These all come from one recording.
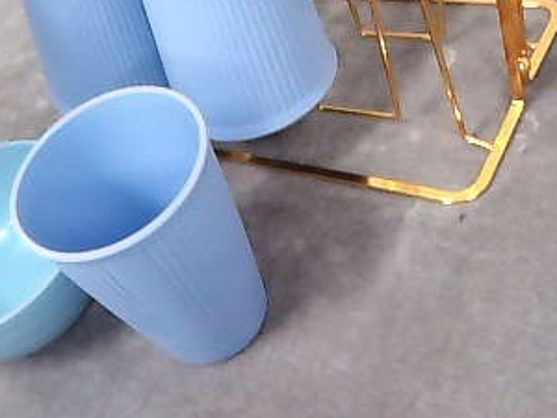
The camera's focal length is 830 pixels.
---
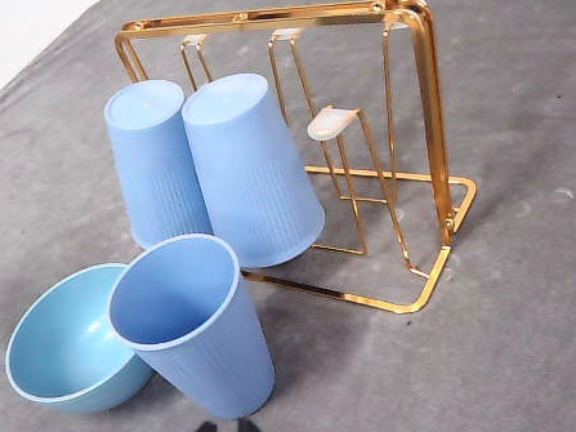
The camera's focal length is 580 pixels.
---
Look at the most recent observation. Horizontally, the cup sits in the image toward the left.
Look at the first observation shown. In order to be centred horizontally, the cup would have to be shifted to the right.
